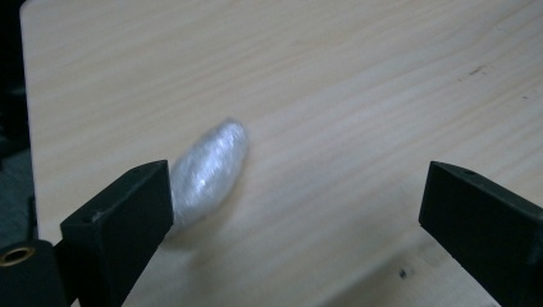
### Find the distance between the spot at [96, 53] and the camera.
18.7 centimetres

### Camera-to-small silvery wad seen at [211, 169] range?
11.7 centimetres

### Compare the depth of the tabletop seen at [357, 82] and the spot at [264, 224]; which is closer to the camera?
The spot at [264, 224]

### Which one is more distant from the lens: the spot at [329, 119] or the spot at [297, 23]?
The spot at [297, 23]

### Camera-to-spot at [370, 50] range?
16.9 centimetres

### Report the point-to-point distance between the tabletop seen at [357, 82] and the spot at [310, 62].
3.2 centimetres

